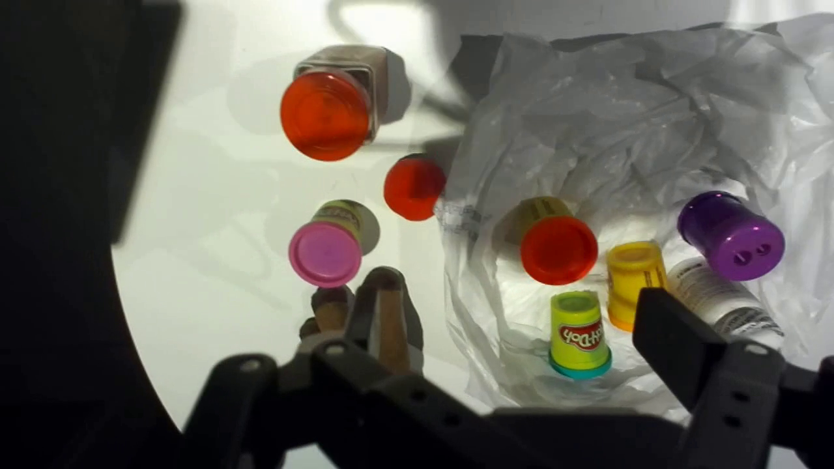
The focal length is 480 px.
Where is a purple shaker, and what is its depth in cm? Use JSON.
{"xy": [729, 235], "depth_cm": 30.6}
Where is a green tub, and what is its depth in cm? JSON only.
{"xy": [578, 333], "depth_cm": 36.9}
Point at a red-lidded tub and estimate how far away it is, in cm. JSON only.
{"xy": [558, 251], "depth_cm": 32.2}
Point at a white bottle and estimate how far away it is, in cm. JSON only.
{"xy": [706, 297], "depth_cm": 32.9}
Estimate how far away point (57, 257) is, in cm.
127.9
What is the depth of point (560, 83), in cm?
29.3
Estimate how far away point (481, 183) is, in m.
0.314
